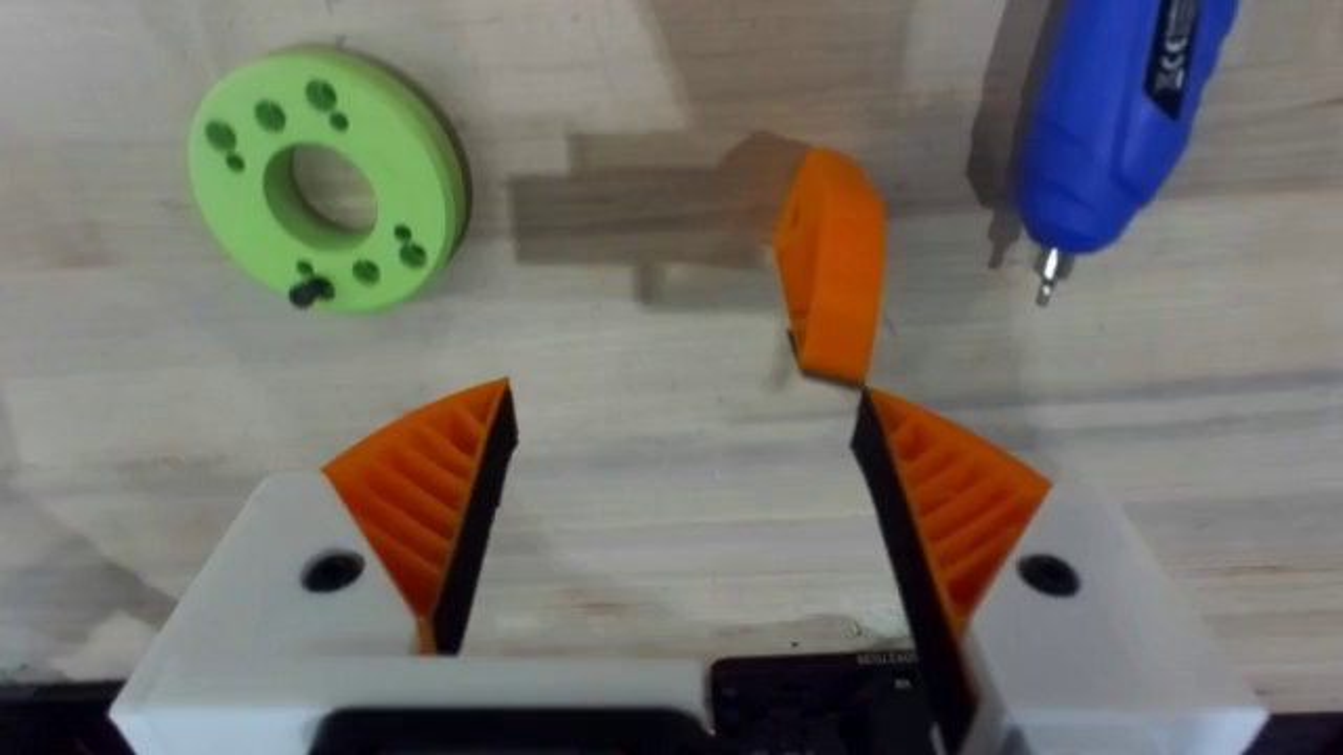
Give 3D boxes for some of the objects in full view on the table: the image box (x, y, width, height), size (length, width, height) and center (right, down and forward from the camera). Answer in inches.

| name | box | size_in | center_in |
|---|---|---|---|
| orange plastic part | [772, 149, 114, 235] | [1.7, 0.9, 3.6] | [1.9, -1.7, 9.6] |
| green round disc | [189, 50, 279, 260] | [3.5, 3.4, 0.8] | [-4.6, -2.7, 10.6] |

